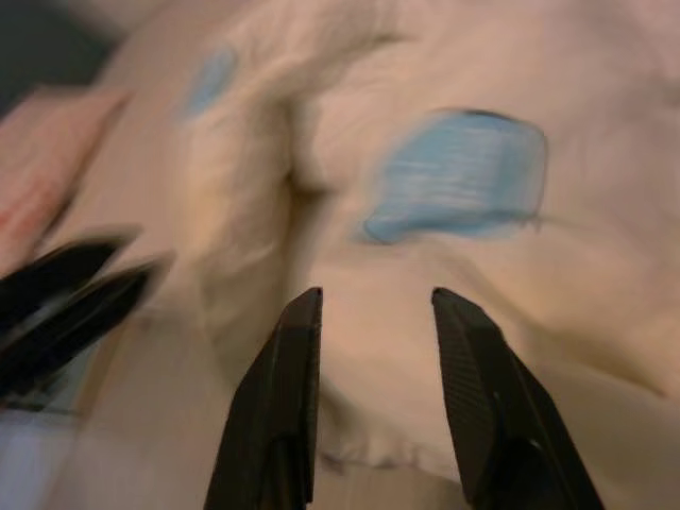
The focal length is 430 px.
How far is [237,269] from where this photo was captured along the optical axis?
1.098 ft

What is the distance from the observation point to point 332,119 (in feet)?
1.147

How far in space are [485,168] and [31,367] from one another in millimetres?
246

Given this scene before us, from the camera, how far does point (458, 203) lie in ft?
0.649

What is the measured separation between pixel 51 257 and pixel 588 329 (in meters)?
0.278

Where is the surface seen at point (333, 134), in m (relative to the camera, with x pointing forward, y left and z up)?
(0.350, 0.005, 0.094)

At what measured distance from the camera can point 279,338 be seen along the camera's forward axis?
3.39 inches

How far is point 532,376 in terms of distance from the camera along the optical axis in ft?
0.259

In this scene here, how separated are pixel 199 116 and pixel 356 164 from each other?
12.4cm

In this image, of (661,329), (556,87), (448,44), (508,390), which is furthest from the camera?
(448,44)

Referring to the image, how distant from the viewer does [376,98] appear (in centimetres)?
33.7

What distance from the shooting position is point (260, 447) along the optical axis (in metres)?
0.066

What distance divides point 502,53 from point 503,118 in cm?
3.8

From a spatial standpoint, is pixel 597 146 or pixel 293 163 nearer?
pixel 597 146

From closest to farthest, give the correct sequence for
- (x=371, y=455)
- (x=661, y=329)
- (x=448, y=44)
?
(x=661, y=329)
(x=448, y=44)
(x=371, y=455)

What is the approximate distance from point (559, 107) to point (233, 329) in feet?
0.891

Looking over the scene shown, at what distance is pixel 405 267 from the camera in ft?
0.705

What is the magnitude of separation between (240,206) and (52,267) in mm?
125

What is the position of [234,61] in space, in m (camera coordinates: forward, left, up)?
(0.333, 0.081, 0.146)

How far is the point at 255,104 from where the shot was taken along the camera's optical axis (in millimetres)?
324

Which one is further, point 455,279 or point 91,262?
point 91,262

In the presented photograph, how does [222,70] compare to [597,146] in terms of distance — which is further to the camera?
[222,70]

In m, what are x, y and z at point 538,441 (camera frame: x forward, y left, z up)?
(0.067, -0.031, -0.030)
